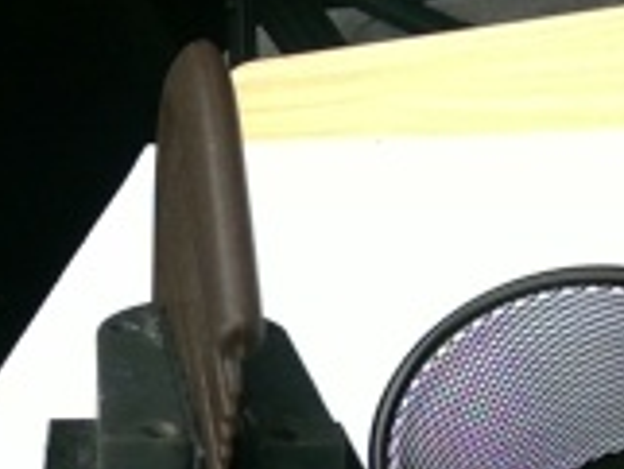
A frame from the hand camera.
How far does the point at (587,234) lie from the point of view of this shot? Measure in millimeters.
Its depth is about 364 millimeters.
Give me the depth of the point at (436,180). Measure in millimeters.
428 millimeters.
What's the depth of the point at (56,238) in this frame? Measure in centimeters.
Maybe 137.6 centimeters.
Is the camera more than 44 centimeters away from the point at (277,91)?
Yes.
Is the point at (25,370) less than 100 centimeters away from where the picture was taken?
Yes.
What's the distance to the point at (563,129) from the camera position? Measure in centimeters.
Roughly 43.7 centimeters from the viewpoint.
